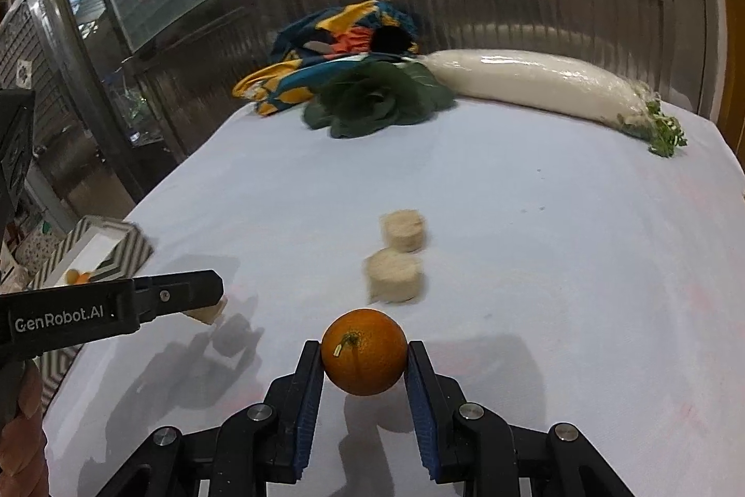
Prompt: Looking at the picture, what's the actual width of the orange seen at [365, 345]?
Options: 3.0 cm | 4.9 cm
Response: 3.0 cm

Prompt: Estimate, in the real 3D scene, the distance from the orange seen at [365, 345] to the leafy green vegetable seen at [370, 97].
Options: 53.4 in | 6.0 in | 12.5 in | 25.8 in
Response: 12.5 in

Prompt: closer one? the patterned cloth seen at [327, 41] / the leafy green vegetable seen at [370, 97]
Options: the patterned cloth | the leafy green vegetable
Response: the leafy green vegetable

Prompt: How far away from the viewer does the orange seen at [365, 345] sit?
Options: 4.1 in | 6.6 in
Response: 4.1 in

